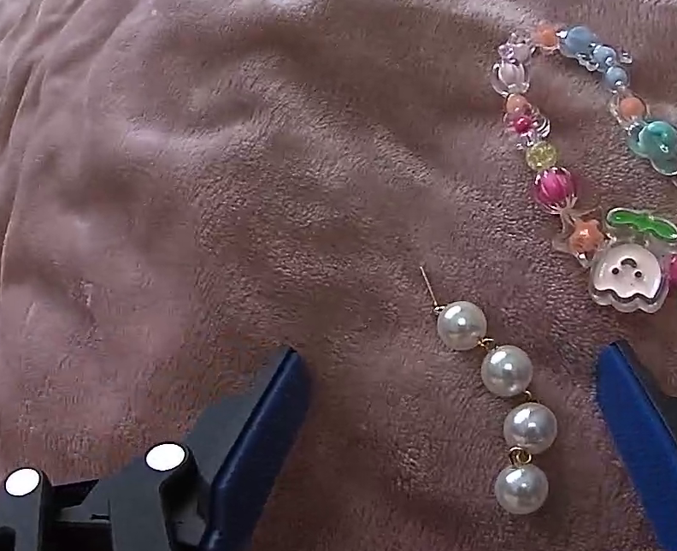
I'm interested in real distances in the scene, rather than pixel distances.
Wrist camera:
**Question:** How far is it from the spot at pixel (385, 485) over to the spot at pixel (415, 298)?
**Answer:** 1.8 inches

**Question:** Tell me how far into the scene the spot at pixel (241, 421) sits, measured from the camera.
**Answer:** 3.6 inches

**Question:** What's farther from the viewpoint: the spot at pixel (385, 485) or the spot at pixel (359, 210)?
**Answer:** the spot at pixel (359, 210)

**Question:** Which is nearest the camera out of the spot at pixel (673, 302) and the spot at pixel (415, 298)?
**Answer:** the spot at pixel (673, 302)

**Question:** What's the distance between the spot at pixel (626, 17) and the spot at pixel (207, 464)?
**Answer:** 6.3 inches

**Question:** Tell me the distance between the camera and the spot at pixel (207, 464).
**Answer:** 3.2 inches

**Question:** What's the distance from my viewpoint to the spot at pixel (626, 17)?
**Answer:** 5.0 inches

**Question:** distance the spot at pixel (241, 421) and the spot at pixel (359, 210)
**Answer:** 2.7 inches

